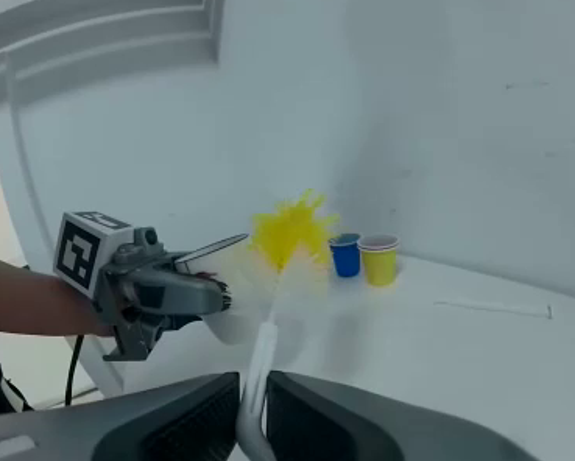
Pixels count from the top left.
<question>At what distance from the camera does the surface at (106, 172) appear?
A: 79.7 centimetres
B: 32.0 centimetres
C: 126.0 centimetres
D: 50.5 centimetres</question>
<answer>A</answer>
<question>At what distance from the camera does the surface at (192, 109) appear?
A: 440.9 centimetres
B: 97.3 centimetres
C: 207.1 centimetres</question>
<answer>B</answer>
<question>At what distance from the camera does the surface at (134, 262) appear?
A: 9.2 centimetres
B: 19.3 centimetres</question>
<answer>B</answer>
<question>At what distance from the camera does the surface at (454, 139) appear?
A: 37.9 centimetres
B: 22.2 centimetres
C: 13.1 centimetres</question>
<answer>A</answer>
<question>At what distance from the camera does the surface at (103, 172) appear?
A: 79.1 centimetres
B: 162.7 centimetres
C: 233.2 centimetres
D: 113.4 centimetres</question>
<answer>A</answer>
<question>At what distance from the camera does the surface at (136, 402) appear?
A: 22.9 centimetres
B: 9.0 centimetres
C: 5.6 centimetres
D: 14.3 centimetres</question>
<answer>C</answer>
<question>Distance of the surface at (136, 402) relative to the surface at (134, 262)?
A: 16.9 centimetres
B: 7.8 centimetres
C: 78.8 centimetres
D: 36.5 centimetres</question>
<answer>A</answer>
